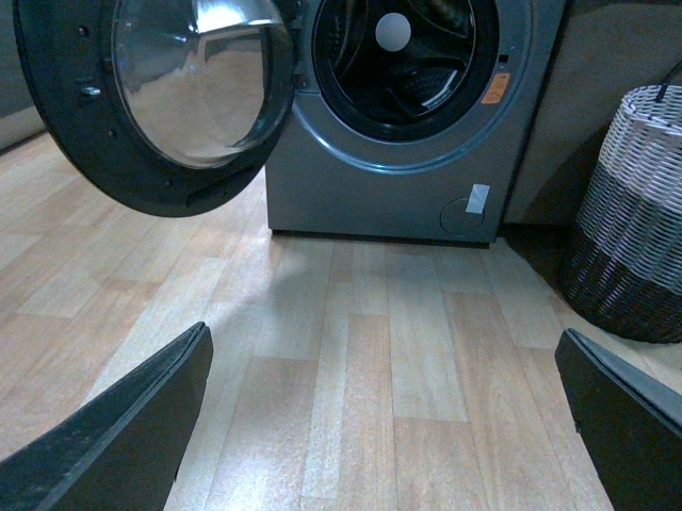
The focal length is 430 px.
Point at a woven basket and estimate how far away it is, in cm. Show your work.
Position in the image: (621, 268)
Endpoints: (620, 105), (620, 334)
Size in the image = 334 - 105 = 229 px
Physical size ~ 47.4 cm
Distance from the camera = focal length * physical size / size in the image = 430 * 47.4 / 229 = 89.0 cm
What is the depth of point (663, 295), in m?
0.819
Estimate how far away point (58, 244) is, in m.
1.055
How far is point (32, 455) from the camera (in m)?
0.062
